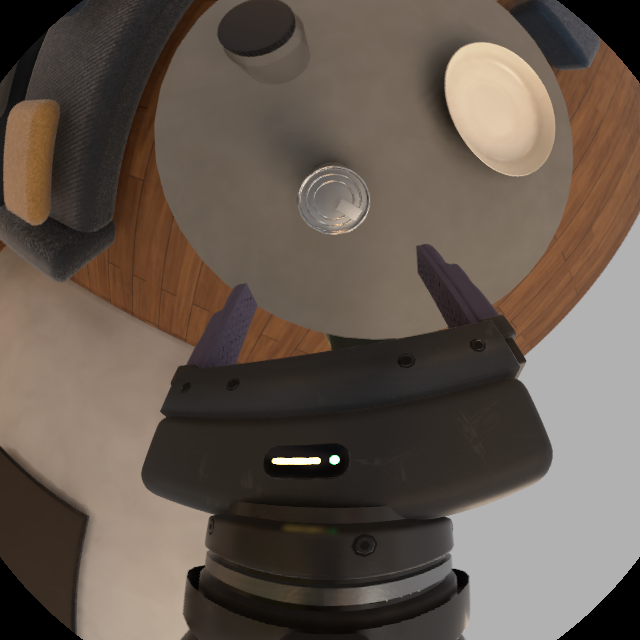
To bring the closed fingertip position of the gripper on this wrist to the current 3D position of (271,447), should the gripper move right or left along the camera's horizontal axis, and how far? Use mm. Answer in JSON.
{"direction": "left", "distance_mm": 18}

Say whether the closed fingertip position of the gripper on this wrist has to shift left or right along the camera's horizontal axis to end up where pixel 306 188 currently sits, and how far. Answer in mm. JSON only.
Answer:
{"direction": "left", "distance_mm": 20}

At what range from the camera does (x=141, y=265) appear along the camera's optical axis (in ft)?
3.796

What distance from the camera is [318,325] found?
0.502 m

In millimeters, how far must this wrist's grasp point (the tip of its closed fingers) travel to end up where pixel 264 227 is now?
270

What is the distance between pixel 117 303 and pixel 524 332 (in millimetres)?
3144

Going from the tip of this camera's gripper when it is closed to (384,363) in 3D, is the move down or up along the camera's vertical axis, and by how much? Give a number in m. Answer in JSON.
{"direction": "down", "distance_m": 0.039}

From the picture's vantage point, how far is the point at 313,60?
0.192 meters

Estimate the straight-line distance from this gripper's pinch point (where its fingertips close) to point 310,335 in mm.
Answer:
1332

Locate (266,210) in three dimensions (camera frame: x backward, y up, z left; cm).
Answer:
(-35.0, 17.5, 8.5)

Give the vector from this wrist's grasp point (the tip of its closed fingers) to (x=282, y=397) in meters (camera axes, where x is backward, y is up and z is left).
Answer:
(0.090, -0.048, 0.017)

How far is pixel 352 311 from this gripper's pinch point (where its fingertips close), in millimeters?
331

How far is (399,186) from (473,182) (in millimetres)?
134

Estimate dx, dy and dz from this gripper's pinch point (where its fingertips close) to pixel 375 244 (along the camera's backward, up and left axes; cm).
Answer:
(-23.3, 9.9, -8.6)

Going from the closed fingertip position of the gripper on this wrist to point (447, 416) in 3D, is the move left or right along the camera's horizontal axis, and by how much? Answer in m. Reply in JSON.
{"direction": "right", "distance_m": 0.020}

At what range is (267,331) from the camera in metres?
1.465

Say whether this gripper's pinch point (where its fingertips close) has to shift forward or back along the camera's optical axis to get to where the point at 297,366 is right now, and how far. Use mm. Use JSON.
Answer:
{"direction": "back", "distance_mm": 83}

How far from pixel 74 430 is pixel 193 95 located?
5.226 feet

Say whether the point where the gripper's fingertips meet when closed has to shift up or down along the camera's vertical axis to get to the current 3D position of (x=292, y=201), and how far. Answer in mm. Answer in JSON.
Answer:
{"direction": "up", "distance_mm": 156}

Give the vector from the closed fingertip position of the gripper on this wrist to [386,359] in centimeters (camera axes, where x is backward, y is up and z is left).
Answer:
(8.9, -3.8, -1.0)
